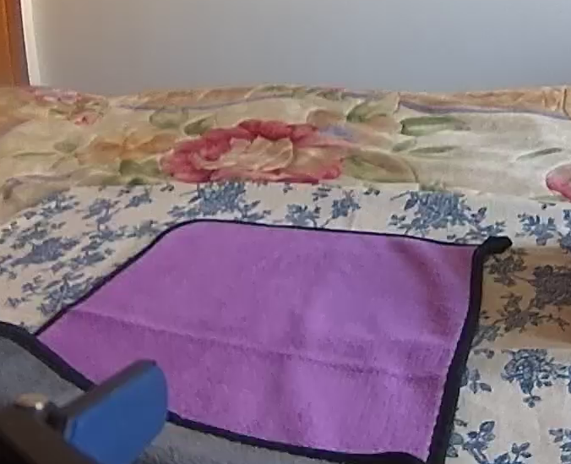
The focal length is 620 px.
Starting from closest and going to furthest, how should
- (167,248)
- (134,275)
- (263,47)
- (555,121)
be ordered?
(134,275) < (167,248) < (555,121) < (263,47)

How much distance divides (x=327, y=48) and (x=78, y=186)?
1.146m

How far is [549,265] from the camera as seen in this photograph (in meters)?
0.462

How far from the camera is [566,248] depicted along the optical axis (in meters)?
0.485

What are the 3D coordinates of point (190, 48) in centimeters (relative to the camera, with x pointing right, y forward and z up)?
(-29.8, 183.6, 55.1)

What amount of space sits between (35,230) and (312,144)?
1.266 ft

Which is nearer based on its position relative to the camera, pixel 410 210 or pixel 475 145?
pixel 410 210

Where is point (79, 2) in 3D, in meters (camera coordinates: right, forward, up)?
(-0.692, 1.879, 0.736)

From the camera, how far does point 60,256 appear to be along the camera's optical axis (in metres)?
0.536

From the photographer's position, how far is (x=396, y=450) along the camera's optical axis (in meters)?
0.292

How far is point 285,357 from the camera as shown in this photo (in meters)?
0.370

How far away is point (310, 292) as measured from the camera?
1.458ft

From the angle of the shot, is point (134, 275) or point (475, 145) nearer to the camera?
point (134, 275)

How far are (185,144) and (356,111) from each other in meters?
0.261

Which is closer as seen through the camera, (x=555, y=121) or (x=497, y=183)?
(x=497, y=183)

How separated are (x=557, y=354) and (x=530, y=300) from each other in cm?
7.9

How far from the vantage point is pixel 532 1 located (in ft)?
4.872

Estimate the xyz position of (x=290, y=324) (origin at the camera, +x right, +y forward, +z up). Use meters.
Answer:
(0.002, 0.403, -0.060)

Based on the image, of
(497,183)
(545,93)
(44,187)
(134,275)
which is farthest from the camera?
(545,93)

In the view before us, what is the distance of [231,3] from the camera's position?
173.7 centimetres

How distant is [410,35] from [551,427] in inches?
58.63

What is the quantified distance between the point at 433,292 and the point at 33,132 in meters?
0.741

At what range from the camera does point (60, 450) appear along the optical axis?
0.077 metres
